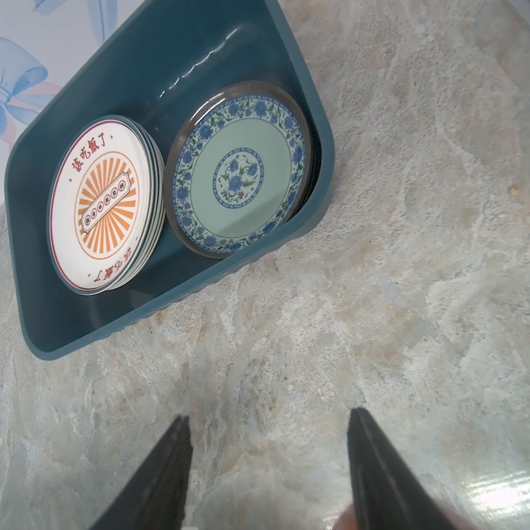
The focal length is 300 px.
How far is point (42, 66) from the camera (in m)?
0.376
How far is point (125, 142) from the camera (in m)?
0.316
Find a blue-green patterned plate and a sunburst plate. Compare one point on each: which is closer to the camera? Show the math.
Blue-green patterned plate: at (240, 170), depth ≈ 27.5 cm
Sunburst plate: at (104, 206), depth ≈ 33.0 cm
Comparison: 27.5 < 33.0
Closer: blue-green patterned plate
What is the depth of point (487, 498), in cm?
19.6
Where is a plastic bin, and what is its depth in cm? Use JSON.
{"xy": [43, 322], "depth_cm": 32.4}
